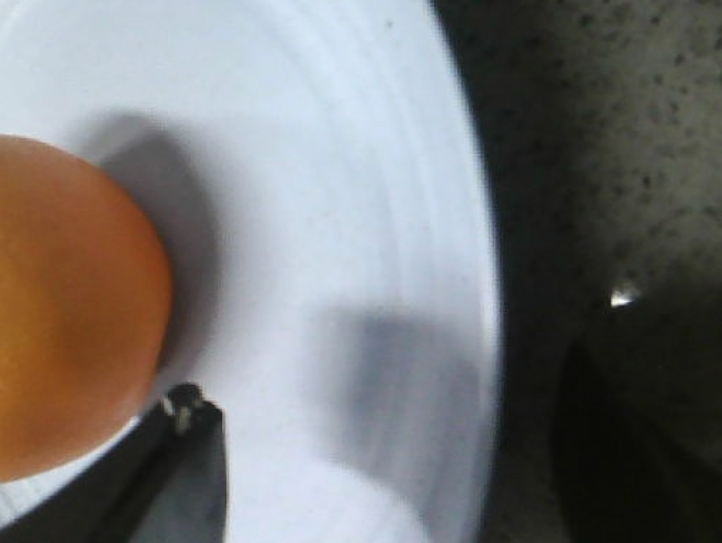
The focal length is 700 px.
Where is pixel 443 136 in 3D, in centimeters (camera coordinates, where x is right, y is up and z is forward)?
(1.3, 2.1, 10.8)

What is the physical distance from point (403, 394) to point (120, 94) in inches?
4.14

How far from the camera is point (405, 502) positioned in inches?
5.21

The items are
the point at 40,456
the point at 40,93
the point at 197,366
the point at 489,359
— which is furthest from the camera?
the point at 40,93

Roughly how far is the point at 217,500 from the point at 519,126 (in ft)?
0.274

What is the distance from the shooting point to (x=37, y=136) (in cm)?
19.5

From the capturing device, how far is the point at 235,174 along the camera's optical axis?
15.9 centimetres

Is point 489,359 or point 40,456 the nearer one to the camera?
point 489,359

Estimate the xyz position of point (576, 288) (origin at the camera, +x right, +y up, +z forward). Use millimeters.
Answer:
(39, -3, 127)

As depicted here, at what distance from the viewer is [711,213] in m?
0.115

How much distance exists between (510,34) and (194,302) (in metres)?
0.093

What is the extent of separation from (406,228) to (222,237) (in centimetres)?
5.1

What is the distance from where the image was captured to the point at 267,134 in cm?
15.3

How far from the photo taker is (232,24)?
15.3cm

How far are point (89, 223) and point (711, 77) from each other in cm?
11.7

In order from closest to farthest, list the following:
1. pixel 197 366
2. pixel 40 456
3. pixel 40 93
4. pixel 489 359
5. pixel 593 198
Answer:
pixel 489 359, pixel 593 198, pixel 40 456, pixel 197 366, pixel 40 93

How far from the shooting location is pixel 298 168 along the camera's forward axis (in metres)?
0.150

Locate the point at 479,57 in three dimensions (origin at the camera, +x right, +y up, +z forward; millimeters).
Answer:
(22, 41, 132)

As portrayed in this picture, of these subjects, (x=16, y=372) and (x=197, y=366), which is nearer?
(x=16, y=372)

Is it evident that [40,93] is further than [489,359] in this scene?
Yes

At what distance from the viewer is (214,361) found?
166 millimetres

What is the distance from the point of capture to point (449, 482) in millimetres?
117
